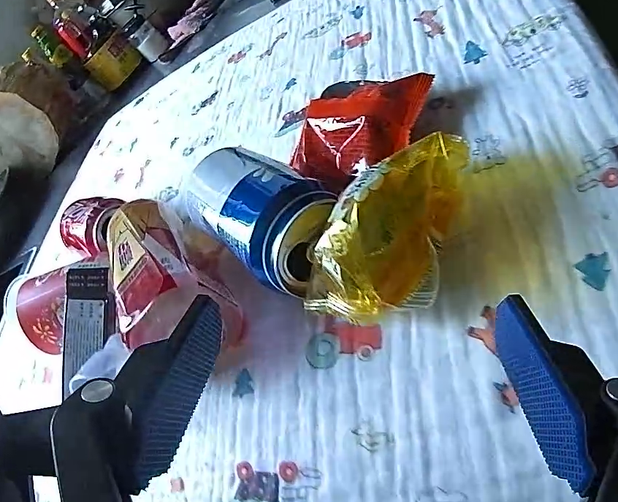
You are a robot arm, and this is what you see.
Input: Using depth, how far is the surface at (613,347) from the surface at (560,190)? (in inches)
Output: 3.4 in
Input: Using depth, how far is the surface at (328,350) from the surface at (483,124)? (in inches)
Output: 6.2 in
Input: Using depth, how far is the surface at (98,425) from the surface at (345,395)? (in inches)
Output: 6.2 in
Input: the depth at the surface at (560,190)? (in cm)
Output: 19.6 cm
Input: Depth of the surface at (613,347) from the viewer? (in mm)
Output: 148 mm
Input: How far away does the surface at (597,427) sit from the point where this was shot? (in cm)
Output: 6.4 cm
